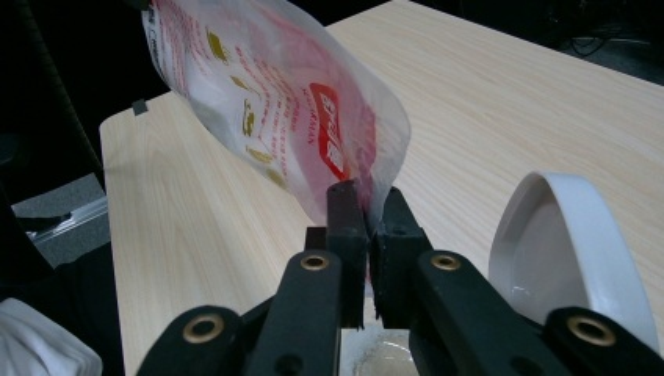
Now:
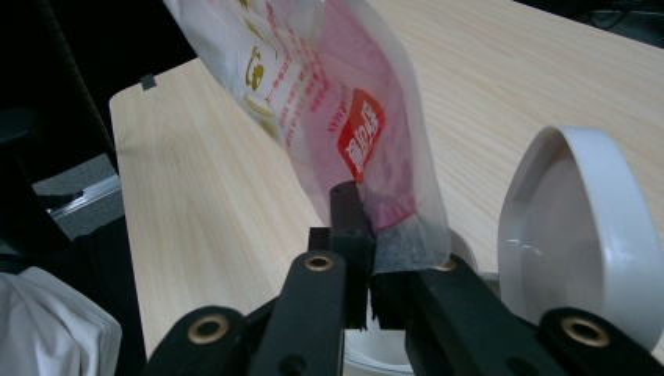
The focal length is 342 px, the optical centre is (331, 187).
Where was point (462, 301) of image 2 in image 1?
on the gripper
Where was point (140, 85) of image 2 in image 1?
[131, 110]
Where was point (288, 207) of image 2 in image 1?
[278, 236]
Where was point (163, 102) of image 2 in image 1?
[154, 127]
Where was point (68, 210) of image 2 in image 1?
[53, 234]
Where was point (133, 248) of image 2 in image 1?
[118, 278]
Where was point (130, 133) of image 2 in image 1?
[119, 159]
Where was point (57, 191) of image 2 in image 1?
[43, 214]
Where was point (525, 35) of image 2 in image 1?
[510, 64]
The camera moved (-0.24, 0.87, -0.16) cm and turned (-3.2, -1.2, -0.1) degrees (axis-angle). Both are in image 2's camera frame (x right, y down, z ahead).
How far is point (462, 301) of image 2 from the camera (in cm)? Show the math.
Match in image 1: it moves with the camera, so can't triangulate
Depth by eye ≈ 6.3 cm
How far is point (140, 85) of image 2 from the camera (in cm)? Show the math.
Match in image 1: (131, 110)
Lens distortion: small
Corrected for the turn = (131, 110) rotated by (3.2, 1.2, 0.1) degrees = (138, 90)
Parallax in y = 90 - 85 = 5 px, too small to triangulate
Depth by eye ≈ 54.5 cm
